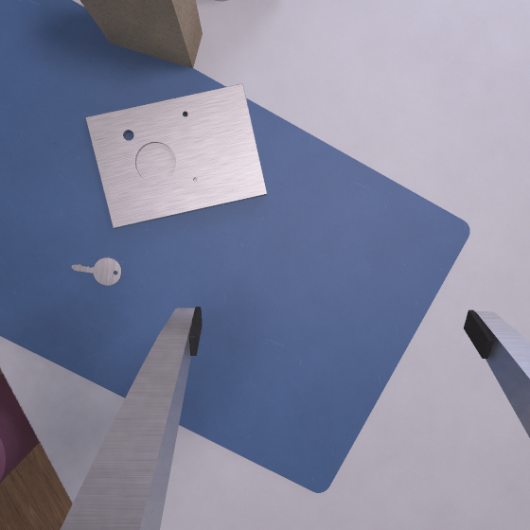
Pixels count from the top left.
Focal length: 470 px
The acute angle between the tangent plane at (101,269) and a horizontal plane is 0°.
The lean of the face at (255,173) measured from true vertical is 90°.
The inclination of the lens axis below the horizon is 85°.
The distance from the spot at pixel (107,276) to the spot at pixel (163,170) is 11.1 centimetres.
